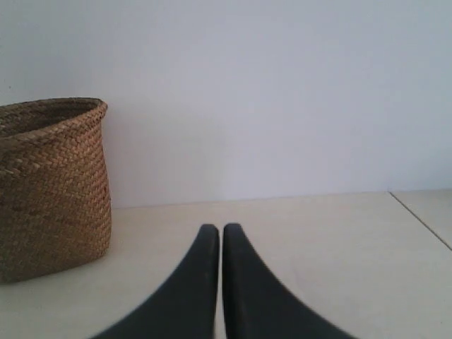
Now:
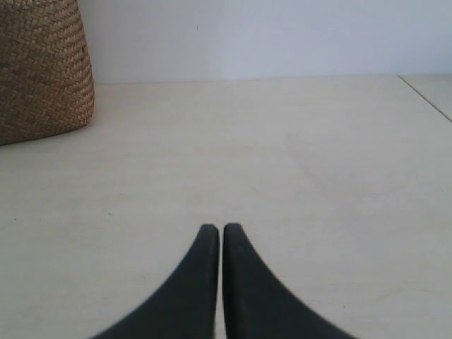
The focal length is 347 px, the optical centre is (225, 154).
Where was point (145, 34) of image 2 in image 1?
[159, 166]
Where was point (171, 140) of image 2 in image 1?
hidden
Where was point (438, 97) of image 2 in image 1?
[429, 215]
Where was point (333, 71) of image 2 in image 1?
[329, 190]
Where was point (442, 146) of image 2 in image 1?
[437, 270]
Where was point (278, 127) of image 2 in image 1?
[281, 251]
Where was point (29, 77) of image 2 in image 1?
[57, 220]
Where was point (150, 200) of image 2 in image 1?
out of view
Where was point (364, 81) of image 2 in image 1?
[359, 198]
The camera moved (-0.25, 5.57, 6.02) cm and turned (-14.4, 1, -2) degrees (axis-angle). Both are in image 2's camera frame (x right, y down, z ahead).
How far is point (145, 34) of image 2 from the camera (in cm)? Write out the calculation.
In image 1: (159, 166)
Lens distortion: small
Corrected for the turn = (159, 166) rotated by (14.4, -1, 2) degrees = (152, 75)
Disparity in y = 75 - 34 = 41 px
Pixels from centre = 75 - 154 = -79 px
Depth = (focal length × move down - pixels from centre × move ahead) / disparity = (347 × 5.57 - (-79) × 6.02) / 41 = (1932.79 - (-475.58)) / 41 = 2408.37 / 41 = 58.7 cm
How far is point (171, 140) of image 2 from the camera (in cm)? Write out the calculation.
In image 1: hidden, so can't triangulate
Estimated depth ≈ 49.9 cm
